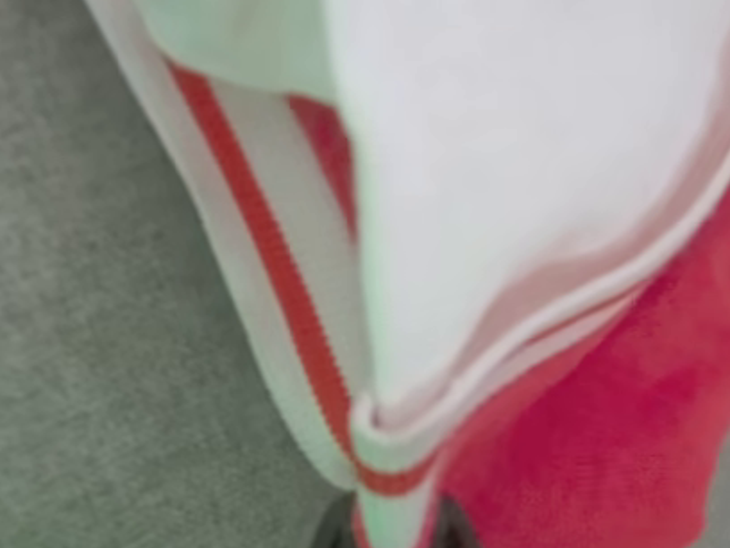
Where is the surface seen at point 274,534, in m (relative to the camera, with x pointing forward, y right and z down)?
(0.125, -0.013, 0.037)

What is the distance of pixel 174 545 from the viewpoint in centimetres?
11.8

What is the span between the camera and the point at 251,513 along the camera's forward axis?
12.3 cm

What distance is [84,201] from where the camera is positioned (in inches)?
4.45

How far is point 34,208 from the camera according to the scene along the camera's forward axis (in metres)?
0.11

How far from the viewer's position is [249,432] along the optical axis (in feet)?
0.40

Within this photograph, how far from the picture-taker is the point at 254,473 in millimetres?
123

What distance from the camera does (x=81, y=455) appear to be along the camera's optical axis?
11.2 centimetres

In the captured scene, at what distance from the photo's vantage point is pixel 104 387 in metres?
0.11

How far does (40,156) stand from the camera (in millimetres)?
111
